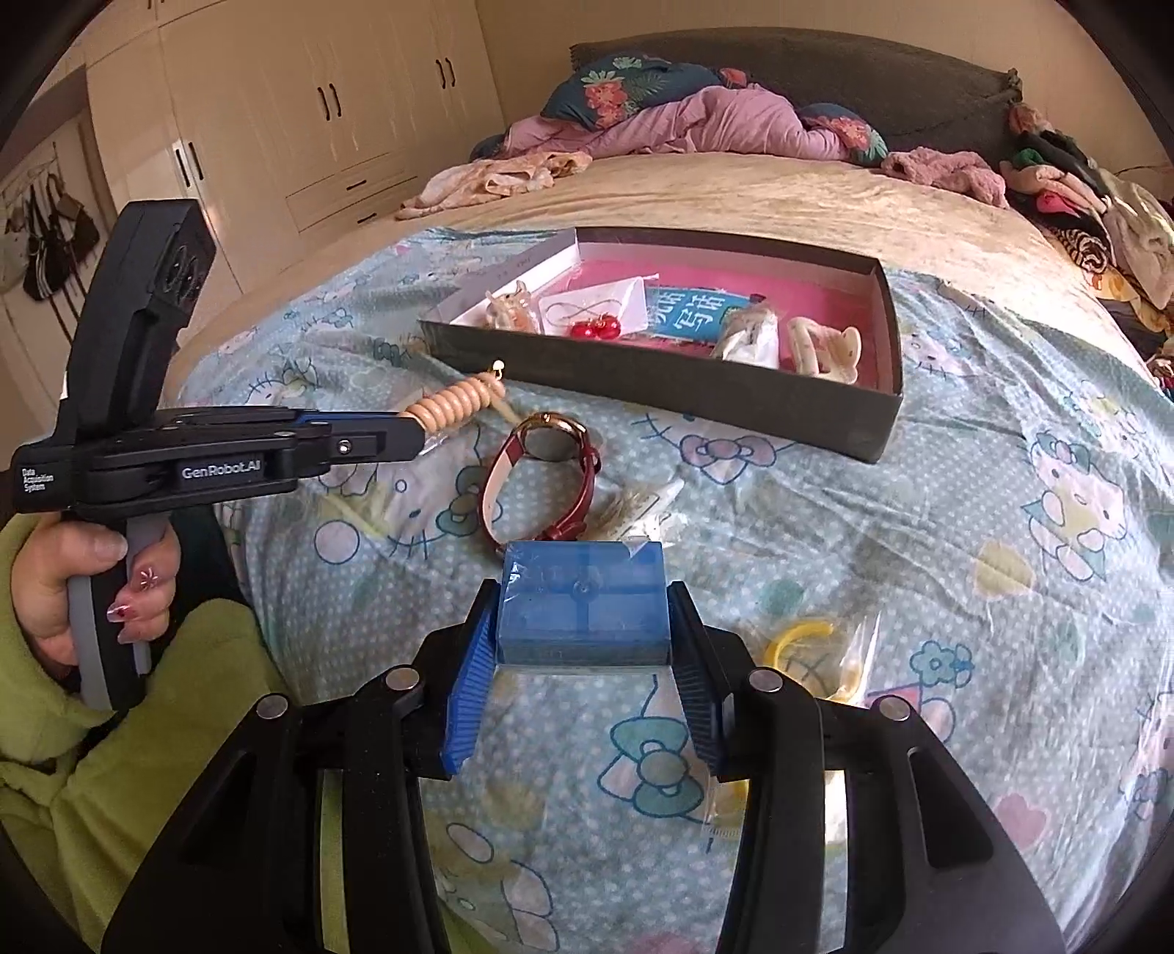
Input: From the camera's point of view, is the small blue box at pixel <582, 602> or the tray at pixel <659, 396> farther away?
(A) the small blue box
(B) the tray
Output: B
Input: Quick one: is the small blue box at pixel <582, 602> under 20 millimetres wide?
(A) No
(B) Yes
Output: A
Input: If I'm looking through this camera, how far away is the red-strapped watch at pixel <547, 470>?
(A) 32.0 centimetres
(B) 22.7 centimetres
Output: B
